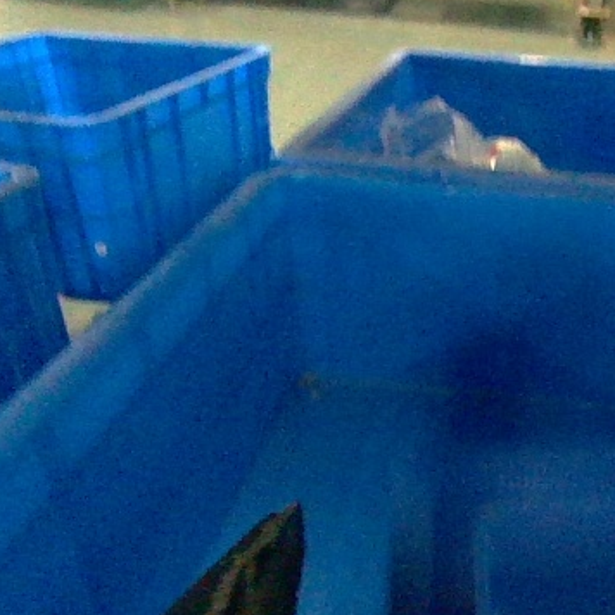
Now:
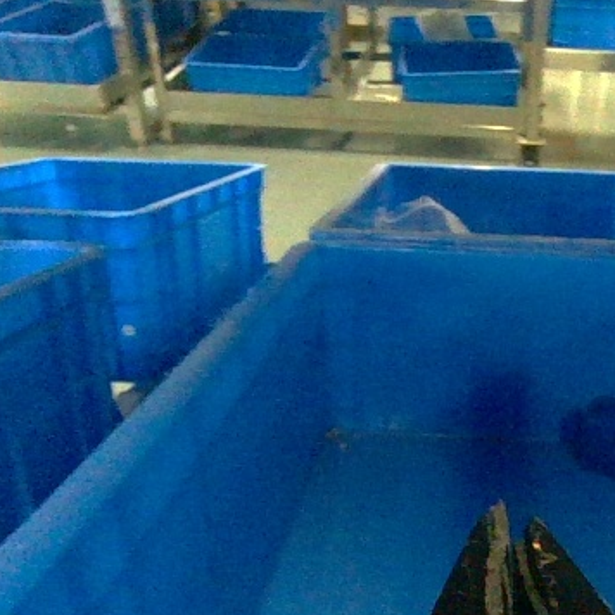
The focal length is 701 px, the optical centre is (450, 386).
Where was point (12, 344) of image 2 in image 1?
out of view
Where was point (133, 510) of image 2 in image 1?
out of view
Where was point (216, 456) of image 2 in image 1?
[96, 474]
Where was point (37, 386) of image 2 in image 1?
out of view
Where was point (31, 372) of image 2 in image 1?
out of view
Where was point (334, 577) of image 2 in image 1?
hidden
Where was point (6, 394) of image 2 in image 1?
out of view
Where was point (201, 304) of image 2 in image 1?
[189, 215]
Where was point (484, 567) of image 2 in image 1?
on the gripper
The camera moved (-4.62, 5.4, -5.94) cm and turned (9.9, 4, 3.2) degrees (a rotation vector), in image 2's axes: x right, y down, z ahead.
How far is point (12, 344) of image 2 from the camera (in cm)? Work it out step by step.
Match in image 1: out of view, so can't triangulate
Depth ~ 39.4 cm
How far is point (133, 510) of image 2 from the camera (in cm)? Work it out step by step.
Match in image 1: out of view, so can't triangulate
Depth ~ 22.0 cm
